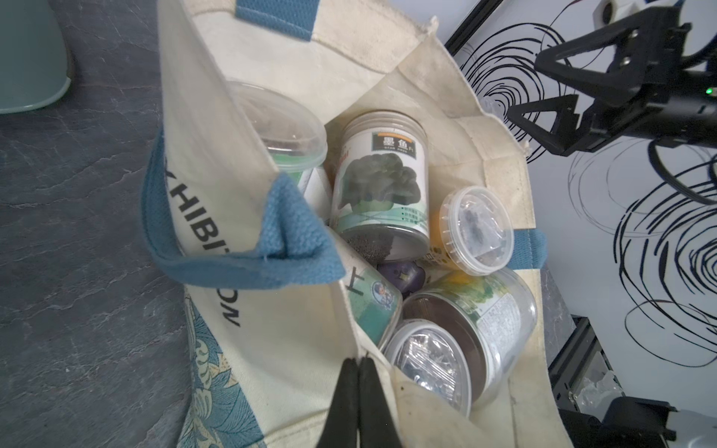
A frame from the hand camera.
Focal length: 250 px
**Question:** depth from camera for the surface at (71, 65)
Roughly is fine.
**Answer:** Approximately 236 mm.

**Question:** depth from camera for the surface at (431, 258)
Roughly is fine.
**Answer:** Approximately 220 mm.

**Question:** depth from camera for the surface at (645, 77)
Roughly is fine.
**Answer:** Approximately 200 mm.

**Question:** depth from camera for the surface at (361, 19)
Roughly is fine.
**Answer:** Approximately 144 mm.

**Question:** depth from camera for the surface at (549, 72)
Roughly is fine.
**Answer:** Approximately 230 mm.

